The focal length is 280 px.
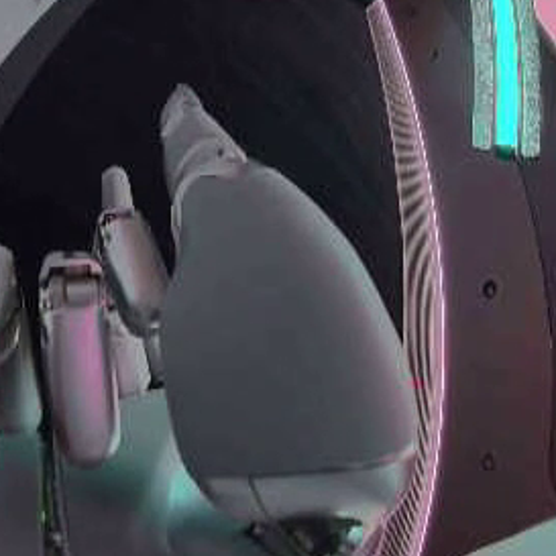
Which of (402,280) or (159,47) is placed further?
(402,280)

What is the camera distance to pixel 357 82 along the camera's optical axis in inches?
58.02

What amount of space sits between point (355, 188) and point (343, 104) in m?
0.367

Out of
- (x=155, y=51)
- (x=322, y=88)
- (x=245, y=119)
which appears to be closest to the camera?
(x=155, y=51)

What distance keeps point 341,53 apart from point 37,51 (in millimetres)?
1605

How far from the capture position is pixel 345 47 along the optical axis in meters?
1.476

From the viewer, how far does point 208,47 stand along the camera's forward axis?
29.81 inches

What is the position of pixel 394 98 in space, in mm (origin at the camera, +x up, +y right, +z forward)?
(940, 871, 1735)

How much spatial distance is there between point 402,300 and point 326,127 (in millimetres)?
820

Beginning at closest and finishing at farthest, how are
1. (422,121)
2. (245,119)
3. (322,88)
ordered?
(245,119) → (322,88) → (422,121)

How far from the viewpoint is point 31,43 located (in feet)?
0.606

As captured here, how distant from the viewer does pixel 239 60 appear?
840 millimetres

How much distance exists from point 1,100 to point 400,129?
1.961m

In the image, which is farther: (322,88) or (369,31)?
(369,31)

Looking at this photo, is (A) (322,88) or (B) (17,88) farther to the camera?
(A) (322,88)

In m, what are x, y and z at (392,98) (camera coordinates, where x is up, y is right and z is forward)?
(0.945, 0.860, 1.745)

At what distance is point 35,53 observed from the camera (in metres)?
0.206

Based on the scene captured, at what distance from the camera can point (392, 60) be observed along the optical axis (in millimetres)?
1804

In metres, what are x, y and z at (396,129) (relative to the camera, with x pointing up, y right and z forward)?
(0.729, 0.816, 1.675)

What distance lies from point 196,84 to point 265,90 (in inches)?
11.55

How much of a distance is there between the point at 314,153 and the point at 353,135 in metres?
0.381

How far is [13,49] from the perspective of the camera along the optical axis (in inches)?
6.10

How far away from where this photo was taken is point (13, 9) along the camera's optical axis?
115 mm
